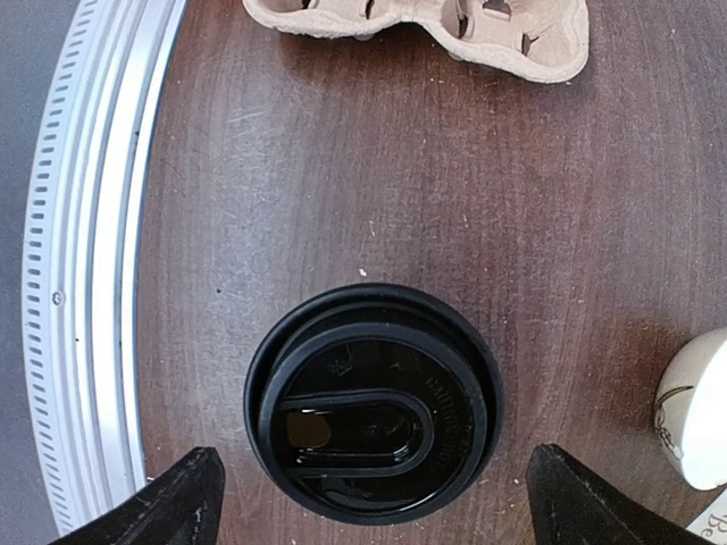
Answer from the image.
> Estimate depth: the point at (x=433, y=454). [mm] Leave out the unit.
109
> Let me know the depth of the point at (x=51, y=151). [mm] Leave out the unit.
229
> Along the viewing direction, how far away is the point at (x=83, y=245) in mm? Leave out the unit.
230
